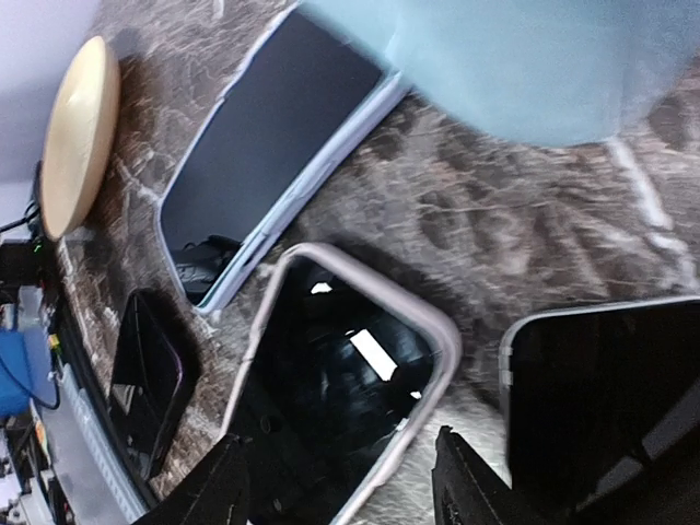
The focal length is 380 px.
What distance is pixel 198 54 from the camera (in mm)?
199

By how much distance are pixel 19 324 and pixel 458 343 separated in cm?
86.6

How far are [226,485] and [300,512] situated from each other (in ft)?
0.282

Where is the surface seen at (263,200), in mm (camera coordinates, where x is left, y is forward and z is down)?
(31, 147, -25)

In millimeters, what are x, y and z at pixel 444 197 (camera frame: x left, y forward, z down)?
(-34, 119, -22)

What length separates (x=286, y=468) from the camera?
0.144 meters

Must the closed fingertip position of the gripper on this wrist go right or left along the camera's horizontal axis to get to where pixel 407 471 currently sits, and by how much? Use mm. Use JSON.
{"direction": "right", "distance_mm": 25}

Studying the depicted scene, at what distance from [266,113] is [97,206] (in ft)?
0.758

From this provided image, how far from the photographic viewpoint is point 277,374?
0.475ft

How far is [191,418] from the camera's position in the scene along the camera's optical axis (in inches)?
8.01

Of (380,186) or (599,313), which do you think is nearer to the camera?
(599,313)

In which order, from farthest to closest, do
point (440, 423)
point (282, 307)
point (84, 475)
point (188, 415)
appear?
point (84, 475) > point (188, 415) > point (282, 307) > point (440, 423)

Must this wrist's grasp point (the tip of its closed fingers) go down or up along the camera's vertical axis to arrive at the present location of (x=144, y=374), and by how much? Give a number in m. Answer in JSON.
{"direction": "down", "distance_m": 0.020}

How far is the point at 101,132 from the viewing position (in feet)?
0.771

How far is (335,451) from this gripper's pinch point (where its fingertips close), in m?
0.040

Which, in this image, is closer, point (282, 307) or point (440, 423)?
point (440, 423)

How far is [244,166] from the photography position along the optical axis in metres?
0.154

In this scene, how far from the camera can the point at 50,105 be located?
422mm

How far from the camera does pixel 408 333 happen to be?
0.372 ft

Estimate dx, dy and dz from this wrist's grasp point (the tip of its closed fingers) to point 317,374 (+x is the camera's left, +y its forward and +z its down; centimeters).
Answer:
(0.9, 4.0, -1.1)

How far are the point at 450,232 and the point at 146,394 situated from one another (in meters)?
0.213

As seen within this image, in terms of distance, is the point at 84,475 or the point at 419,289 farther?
the point at 84,475

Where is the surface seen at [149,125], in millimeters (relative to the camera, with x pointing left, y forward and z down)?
(135, 230, -98)

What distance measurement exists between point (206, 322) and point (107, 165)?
0.628 ft

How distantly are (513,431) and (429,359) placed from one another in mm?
36

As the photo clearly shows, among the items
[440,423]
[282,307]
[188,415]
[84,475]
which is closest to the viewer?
[440,423]

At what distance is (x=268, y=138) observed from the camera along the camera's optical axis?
14.6 cm
